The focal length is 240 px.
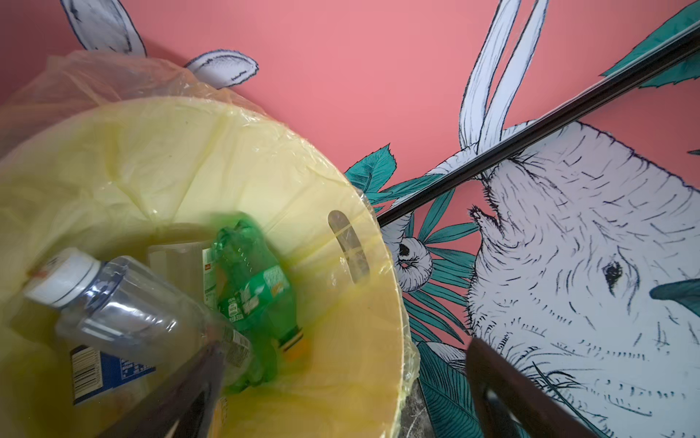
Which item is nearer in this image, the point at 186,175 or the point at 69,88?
the point at 69,88

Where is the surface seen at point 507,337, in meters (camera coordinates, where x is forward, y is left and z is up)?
(0.592, -0.396, -0.283)

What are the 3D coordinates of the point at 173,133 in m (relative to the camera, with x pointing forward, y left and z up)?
(0.182, 0.125, 0.053)

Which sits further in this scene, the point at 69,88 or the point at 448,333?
the point at 448,333

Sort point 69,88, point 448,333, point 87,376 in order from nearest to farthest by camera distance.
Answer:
point 69,88 → point 87,376 → point 448,333

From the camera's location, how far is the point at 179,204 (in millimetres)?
261

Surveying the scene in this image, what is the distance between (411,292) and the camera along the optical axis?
0.773 metres

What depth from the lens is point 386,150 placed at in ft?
1.690

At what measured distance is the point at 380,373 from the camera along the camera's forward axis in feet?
0.688

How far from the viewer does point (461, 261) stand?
0.682m

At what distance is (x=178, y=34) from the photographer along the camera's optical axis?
23.5 centimetres

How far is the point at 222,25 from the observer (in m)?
0.240

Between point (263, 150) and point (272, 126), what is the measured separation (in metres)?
0.028

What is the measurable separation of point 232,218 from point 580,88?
700 mm

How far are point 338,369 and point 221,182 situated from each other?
0.215m

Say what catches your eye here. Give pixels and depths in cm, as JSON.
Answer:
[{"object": "bin", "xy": [360, 341], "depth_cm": 24.5}, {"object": "blue label", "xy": [98, 373], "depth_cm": 19.4}, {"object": "green bottle", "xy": [253, 288], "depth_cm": 26.6}]

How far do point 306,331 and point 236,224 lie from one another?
149 mm

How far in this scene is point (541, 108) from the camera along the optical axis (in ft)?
1.734
